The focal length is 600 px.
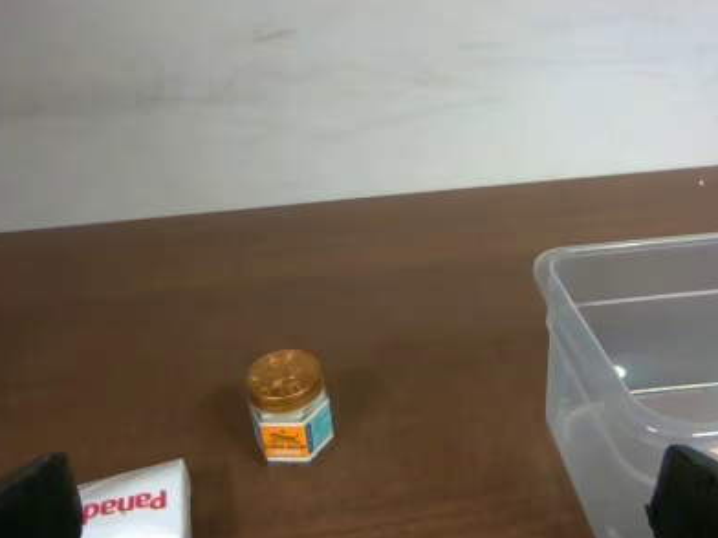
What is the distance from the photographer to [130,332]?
0.440m

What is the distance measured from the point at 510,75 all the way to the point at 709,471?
55.0cm

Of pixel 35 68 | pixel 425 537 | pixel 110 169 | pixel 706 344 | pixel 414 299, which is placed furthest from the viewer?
pixel 110 169

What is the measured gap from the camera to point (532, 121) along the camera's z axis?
0.597 metres

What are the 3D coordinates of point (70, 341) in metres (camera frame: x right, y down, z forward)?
(-0.211, 0.053, 0.437)

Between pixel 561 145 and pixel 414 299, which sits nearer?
pixel 414 299

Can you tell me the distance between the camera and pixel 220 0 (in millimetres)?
534

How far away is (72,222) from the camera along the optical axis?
623mm

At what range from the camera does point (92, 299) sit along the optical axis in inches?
19.22

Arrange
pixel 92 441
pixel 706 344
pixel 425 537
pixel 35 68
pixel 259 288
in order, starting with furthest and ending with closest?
pixel 35 68 → pixel 259 288 → pixel 92 441 → pixel 706 344 → pixel 425 537

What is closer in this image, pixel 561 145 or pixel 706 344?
pixel 706 344

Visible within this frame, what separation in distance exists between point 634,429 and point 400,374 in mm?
193

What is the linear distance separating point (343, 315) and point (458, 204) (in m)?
0.216

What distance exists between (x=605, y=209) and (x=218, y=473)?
421 millimetres

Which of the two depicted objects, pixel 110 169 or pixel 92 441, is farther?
pixel 110 169

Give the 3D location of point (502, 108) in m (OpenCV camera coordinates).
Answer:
(0.143, -0.160, 0.590)

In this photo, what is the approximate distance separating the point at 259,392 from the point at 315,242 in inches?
10.33

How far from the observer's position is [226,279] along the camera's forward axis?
49.7 centimetres

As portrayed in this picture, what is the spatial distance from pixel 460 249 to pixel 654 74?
11.11 inches

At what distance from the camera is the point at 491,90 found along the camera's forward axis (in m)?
0.582

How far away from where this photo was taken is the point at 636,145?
614 mm

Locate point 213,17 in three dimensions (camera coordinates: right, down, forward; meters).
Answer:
(-0.132, -0.228, 0.540)

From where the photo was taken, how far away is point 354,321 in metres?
0.430
